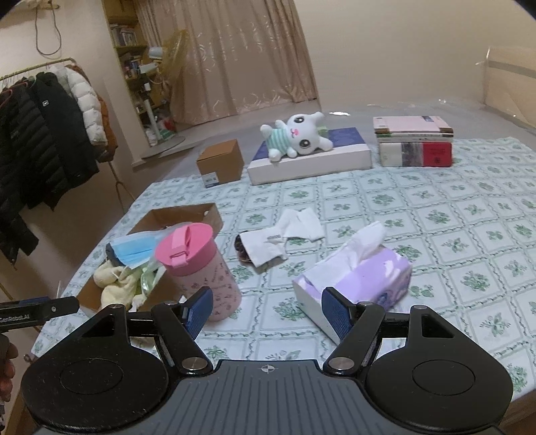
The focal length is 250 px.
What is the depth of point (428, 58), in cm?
100.8
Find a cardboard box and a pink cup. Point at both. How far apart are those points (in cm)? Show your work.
Cardboard box: pixel (220, 163), depth ~ 76.8 cm
Pink cup: pixel (188, 253), depth ~ 31.0 cm
Difference across the image ~ 24.7 cm
Depth difference = 76.8 - 31.0 = 45.8 cm
Total distance = sqrt(difference across the image**2 + depth difference**2) = sqrt(24.7**2 + 45.8**2) = 52.0 cm
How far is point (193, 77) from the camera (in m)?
1.956
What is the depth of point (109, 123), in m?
1.136
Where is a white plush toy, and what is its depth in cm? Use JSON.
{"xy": [298, 136], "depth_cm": 64.5}
